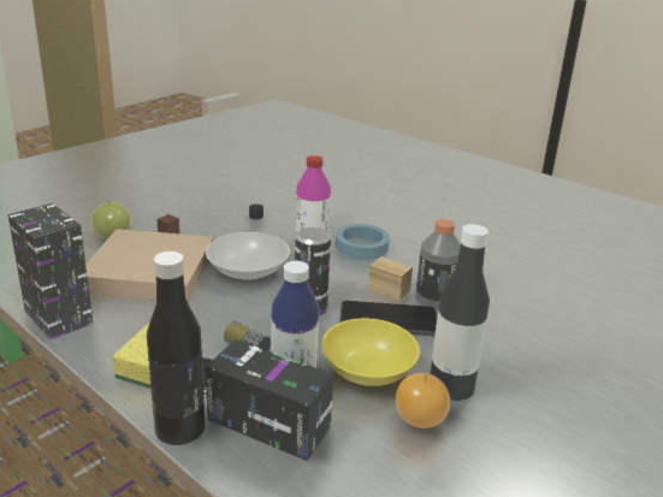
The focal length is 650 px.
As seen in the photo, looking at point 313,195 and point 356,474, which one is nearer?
point 356,474

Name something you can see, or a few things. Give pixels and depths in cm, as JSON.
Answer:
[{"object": "bottle", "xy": [462, 318], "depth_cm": 80.2}, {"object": "box", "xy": [135, 262], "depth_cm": 106.7}, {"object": "bowl", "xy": [247, 254], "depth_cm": 116.7}]

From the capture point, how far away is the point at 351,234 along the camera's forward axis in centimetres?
125.4

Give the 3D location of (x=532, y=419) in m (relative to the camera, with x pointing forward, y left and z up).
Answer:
(0.837, -0.250, -0.213)

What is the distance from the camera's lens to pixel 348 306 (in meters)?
1.03

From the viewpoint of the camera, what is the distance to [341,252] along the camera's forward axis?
3.936 ft

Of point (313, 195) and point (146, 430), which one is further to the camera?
point (313, 195)

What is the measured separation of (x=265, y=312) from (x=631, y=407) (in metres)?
0.52

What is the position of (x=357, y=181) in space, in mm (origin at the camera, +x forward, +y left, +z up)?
(1525, -61, 159)

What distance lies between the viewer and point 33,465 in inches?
65.15

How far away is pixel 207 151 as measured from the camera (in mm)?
1667

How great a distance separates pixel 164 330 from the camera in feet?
2.29

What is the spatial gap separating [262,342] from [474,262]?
0.31 meters

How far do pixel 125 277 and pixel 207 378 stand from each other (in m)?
0.33

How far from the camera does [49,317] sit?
912mm

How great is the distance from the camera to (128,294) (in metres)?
1.03

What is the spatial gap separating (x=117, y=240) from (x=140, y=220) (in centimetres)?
15.5
